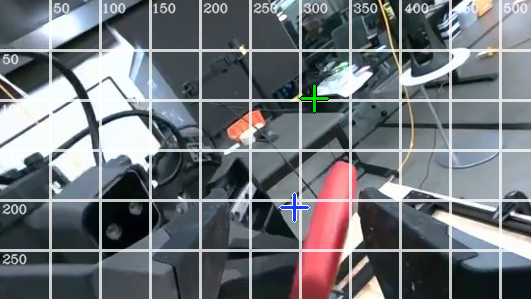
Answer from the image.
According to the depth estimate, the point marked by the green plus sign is 2.36 m from the camera.
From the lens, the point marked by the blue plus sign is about 2.70 m away.
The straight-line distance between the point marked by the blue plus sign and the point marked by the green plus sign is 0.97 m.
